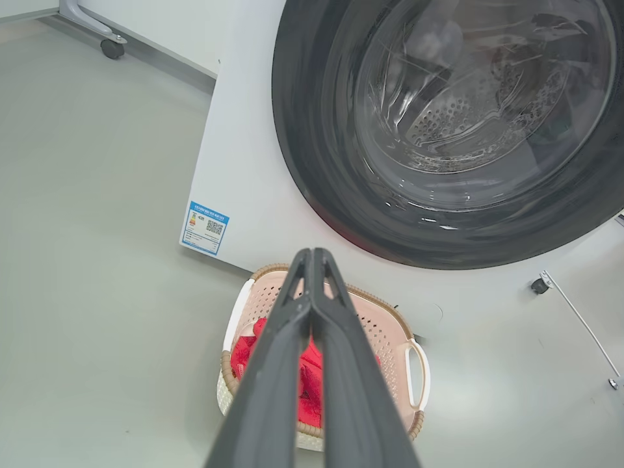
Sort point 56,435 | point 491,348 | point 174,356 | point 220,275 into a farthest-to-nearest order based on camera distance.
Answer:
point 491,348, point 220,275, point 174,356, point 56,435

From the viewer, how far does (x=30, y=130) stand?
0.68 m

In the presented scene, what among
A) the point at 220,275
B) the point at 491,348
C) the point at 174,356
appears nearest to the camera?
the point at 174,356

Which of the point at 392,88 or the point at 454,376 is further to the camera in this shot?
the point at 454,376

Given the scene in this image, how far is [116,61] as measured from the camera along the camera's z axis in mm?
1046

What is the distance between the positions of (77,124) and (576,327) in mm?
1818

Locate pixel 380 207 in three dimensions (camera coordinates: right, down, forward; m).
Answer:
(0.104, -0.040, 0.482)

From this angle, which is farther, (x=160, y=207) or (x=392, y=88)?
(x=160, y=207)

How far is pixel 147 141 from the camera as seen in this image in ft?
2.74

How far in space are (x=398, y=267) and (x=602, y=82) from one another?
1.213ft

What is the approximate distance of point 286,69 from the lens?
37.1 centimetres

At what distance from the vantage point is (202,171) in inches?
19.74

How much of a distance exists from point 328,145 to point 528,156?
11.19 inches

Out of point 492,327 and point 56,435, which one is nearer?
point 56,435

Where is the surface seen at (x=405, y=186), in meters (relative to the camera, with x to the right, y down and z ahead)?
(0.141, -0.070, 0.478)

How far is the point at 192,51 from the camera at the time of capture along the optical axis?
3.545ft

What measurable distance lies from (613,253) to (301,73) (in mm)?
2859

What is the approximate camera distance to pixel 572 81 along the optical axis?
0.37 m

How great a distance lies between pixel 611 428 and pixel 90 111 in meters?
1.75

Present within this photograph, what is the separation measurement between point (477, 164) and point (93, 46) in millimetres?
1248

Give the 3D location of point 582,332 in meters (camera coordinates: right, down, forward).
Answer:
(1.089, 0.395, 1.221)

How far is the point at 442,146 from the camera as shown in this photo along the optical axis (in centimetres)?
46.4

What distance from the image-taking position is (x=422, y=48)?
38.5 cm
